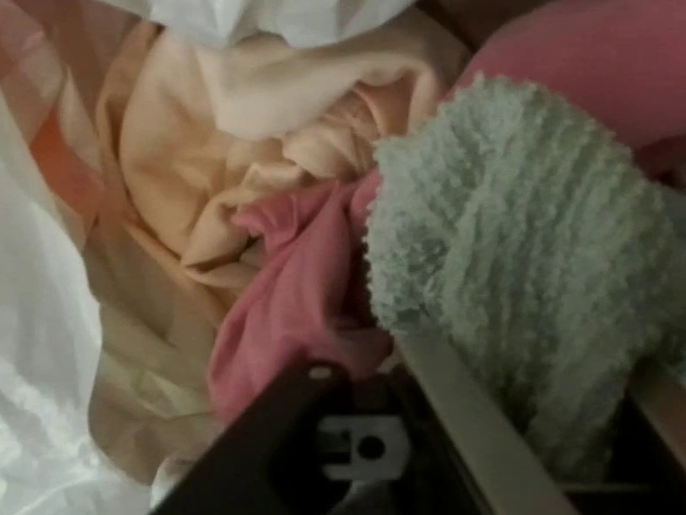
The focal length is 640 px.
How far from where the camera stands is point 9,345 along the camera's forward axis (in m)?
0.22

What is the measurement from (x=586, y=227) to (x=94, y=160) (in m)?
0.19

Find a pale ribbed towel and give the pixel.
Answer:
[524,225]

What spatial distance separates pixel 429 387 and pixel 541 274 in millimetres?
31

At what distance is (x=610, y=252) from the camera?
11.2 centimetres

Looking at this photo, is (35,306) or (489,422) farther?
(35,306)

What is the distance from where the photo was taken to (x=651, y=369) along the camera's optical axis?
0.11 metres

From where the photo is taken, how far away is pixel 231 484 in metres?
0.09

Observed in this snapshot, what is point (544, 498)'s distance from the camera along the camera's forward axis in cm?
7.9

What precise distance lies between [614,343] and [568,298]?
0.01 meters

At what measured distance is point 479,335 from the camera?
4.73 inches

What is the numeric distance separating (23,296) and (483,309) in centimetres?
16.6

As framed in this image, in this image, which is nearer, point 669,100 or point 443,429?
point 443,429

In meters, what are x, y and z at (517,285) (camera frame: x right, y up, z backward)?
(0.033, -0.005, -0.119)

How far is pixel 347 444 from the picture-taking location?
11.3 cm

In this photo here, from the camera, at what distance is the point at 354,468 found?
113mm

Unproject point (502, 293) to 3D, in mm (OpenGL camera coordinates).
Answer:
(30, -7, -119)

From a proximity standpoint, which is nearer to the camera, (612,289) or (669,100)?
(612,289)
